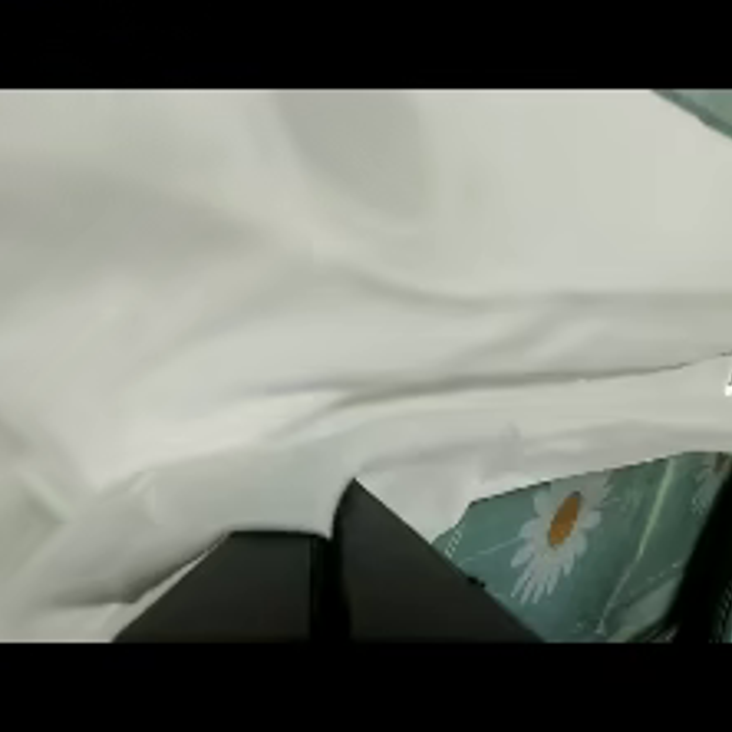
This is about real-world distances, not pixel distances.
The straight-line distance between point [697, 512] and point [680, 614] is 14.5 cm.
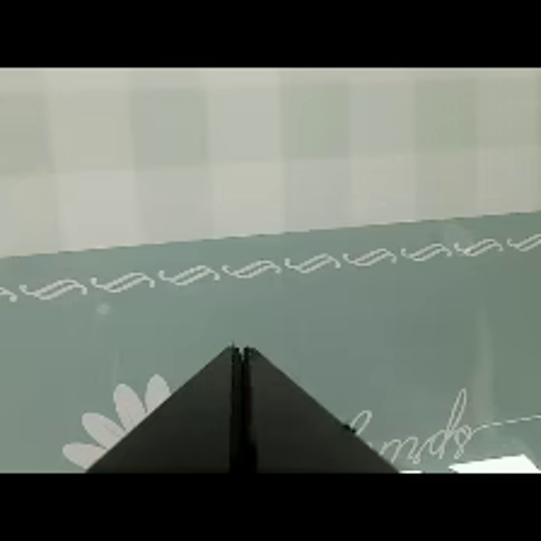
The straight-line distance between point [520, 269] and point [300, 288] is 14.1 cm.
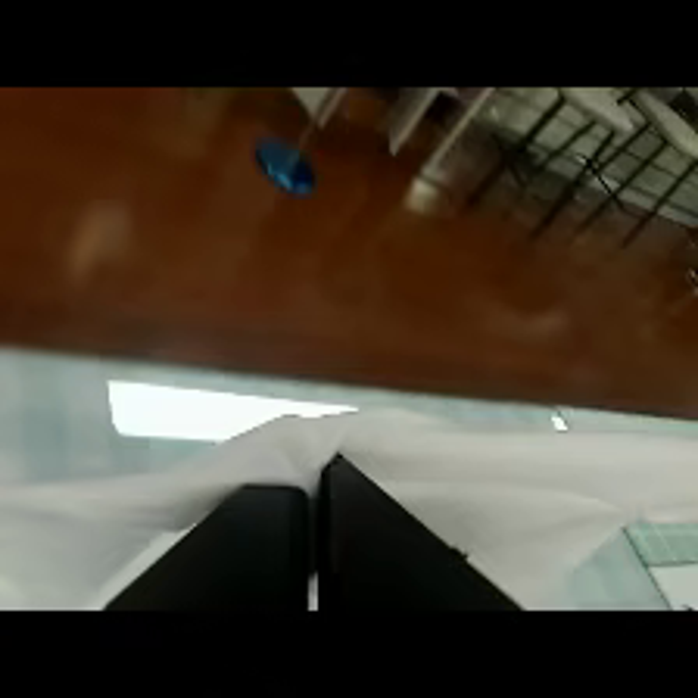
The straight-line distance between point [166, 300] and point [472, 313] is 111.1 cm.
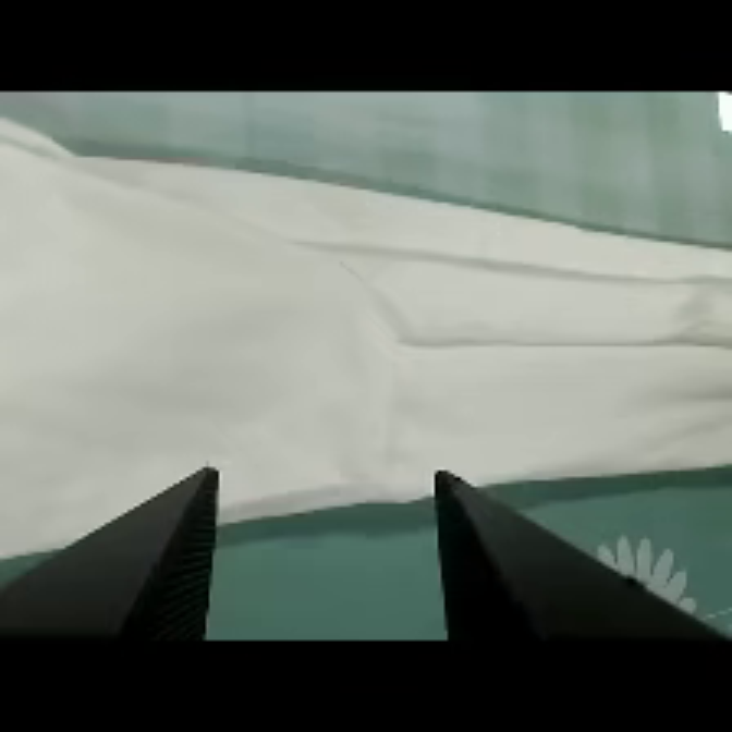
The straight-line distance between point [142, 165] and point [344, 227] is 10.5 cm.
